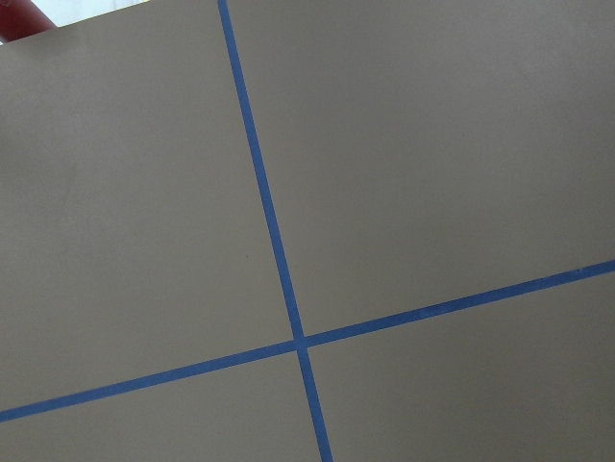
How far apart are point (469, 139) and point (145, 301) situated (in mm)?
359

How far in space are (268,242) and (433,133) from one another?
0.646 feet

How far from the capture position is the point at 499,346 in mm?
410

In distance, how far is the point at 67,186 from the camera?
0.47 metres

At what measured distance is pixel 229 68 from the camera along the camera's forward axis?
18.70 inches

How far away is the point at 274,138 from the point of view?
459mm

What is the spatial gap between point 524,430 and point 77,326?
433mm

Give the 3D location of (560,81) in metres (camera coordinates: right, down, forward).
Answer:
(0.252, -0.152, 0.444)

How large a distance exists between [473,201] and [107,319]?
1.238ft

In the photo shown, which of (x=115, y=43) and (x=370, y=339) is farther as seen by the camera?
(x=115, y=43)

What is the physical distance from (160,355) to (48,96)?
1.010 ft

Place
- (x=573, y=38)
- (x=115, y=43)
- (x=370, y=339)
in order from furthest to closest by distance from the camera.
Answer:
1. (x=115, y=43)
2. (x=573, y=38)
3. (x=370, y=339)

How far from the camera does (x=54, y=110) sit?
48.4 centimetres

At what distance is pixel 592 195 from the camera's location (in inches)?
16.70

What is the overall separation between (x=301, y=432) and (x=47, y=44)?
0.49 meters

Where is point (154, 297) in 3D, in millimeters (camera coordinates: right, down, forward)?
(-152, 64, 443)

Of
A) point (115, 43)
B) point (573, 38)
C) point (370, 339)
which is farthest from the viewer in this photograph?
point (115, 43)

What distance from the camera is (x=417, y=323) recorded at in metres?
0.42

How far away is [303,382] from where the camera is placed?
419mm

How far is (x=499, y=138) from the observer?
440 millimetres

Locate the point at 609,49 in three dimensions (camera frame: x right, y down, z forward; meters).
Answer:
(0.303, -0.185, 0.446)

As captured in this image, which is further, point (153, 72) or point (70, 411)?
point (153, 72)
